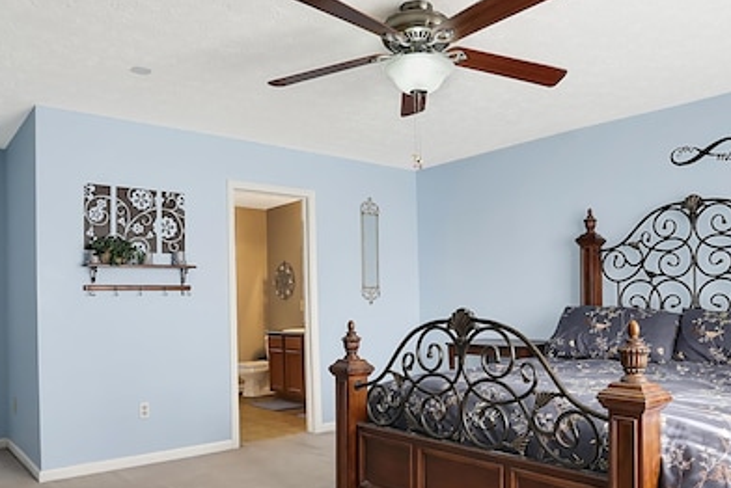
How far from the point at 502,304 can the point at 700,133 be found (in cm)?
206

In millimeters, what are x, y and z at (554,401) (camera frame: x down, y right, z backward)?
(643, 771, -2613)

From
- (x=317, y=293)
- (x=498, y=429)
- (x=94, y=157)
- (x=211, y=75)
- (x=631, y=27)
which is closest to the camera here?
(x=498, y=429)

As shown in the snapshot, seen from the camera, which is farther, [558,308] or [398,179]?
[398,179]

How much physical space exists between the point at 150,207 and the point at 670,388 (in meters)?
3.62

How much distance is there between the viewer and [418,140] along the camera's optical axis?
5460 millimetres

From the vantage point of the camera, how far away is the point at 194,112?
462 cm

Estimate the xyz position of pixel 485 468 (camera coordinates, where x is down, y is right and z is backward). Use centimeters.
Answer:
(93, 50, -262)

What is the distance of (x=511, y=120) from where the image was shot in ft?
16.0

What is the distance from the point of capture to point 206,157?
5.14m

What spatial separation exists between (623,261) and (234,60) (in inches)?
122

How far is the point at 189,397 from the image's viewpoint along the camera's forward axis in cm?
489

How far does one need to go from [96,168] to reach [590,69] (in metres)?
3.27

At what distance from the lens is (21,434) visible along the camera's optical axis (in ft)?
15.7

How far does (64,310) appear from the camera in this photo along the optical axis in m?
4.40

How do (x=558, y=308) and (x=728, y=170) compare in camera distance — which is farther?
(x=558, y=308)

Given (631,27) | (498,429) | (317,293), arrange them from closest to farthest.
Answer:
(498,429) < (631,27) < (317,293)

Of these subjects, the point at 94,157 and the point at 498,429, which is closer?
the point at 498,429

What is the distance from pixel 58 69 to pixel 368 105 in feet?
6.15

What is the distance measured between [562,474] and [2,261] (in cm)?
484

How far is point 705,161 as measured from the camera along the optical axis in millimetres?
4432

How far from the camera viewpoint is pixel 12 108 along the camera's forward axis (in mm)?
4441

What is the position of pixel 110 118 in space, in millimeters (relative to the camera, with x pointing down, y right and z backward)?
(-865, -1771, -4687)
